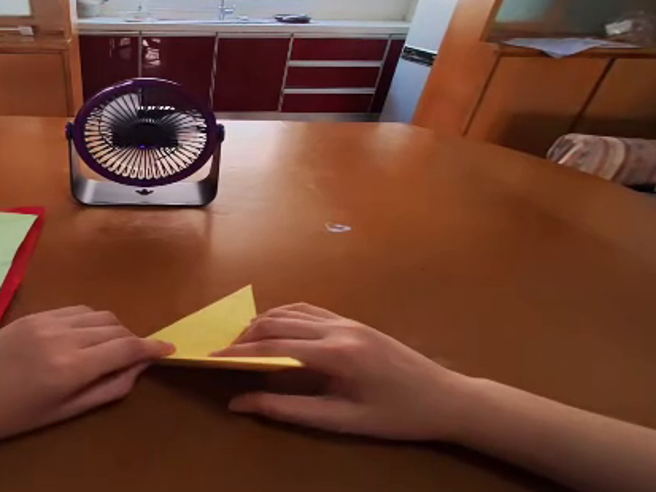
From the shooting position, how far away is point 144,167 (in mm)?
496

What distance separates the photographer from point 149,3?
2.954m

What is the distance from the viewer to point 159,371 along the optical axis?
0.326m

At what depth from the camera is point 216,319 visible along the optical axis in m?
0.377

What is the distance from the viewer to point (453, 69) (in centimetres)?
206.7

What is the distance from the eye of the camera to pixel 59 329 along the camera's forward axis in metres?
0.246

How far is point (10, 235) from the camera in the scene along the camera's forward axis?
0.402 meters
